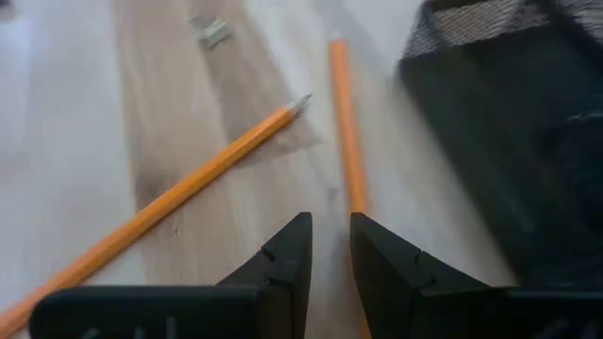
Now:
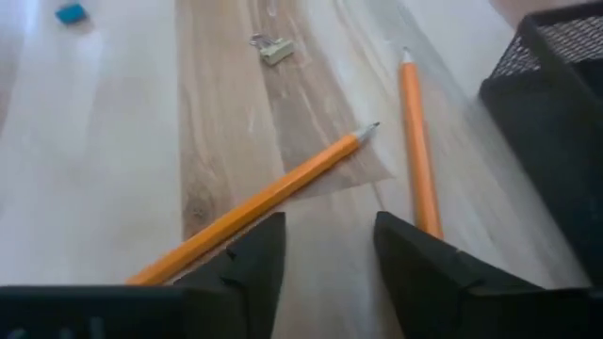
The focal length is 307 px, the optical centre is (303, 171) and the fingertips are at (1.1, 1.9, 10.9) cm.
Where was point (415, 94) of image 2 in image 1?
[342, 71]
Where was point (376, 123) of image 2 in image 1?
[309, 95]
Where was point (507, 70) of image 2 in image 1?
[415, 51]
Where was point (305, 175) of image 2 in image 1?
[245, 146]
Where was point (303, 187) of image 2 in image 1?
[245, 156]
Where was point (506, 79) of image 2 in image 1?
[415, 59]
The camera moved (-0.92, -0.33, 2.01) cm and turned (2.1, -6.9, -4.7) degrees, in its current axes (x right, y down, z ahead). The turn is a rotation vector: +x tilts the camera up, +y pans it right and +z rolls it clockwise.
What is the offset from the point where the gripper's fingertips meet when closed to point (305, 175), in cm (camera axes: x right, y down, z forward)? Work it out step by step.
Match in image 1: (245, 146)
Lens distortion: small
Corrected for the turn = (245, 146) rotated by (-2.1, 6.9, 4.7) degrees = (284, 155)
Shift in x = 284 - 305 = -21 px
Pixels from centre = 284 - 303 = -19 px
Depth = (focal length × move right - pixels from centre × move ahead) / shift = (307 × (-0.92) - (-19) × 2.01) / (-21) = (-282.44 - (-38.19)) / (-21) = -244.25 / (-21) = 11.6 cm
Right of the camera = (x - centre x) × depth / focal length = (305 - 303) × 11.6 / 307 = 0.1 cm
Down from the camera = (y - centre y) × depth / focal length = (175 - 171) × 11.6 / 307 = 0.2 cm
From the fingertips = (right, down, depth) - fingertips = (0.1, 0.2, 11.6) - (1.1, 1.9, 10.9) = (-1.0, -1.7, 0.7) cm
Between the fingers? maybe
